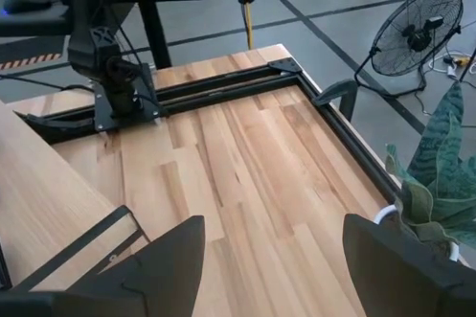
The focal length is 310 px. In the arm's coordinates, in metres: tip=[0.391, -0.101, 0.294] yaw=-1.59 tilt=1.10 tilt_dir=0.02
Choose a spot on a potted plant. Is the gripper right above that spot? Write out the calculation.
Potted plant: pixel (453, 190)
Going straight down, the gripper lands: below the picture
Gap right in the picture ≈ 0.182 m
Gap up in the picture ≈ 0.136 m
Picture right, in the arm's axes = (cos(yaw), sin(yaw)) = (cos(-1.59), sin(-1.59)) = (-0.019, -1.000)
Picture up, in the arm's axes = (-sin(yaw), cos(yaw)) = (1.000, -0.019)
Move = gap right * picture right + gap up * picture up = 0.182 * (-0.019, -1.000) + 0.136 * (1.000, -0.019) = (0.133, -0.185) m
Target = tip + move = (0.391, -0.101) + (0.133, -0.185) = (0.524, -0.286) m
Length of the move = sqrt(0.133^2 + (-0.185)^2) = 0.228 m
Lined up (within 0.02 m)? 0.228 >= 0.02, so no
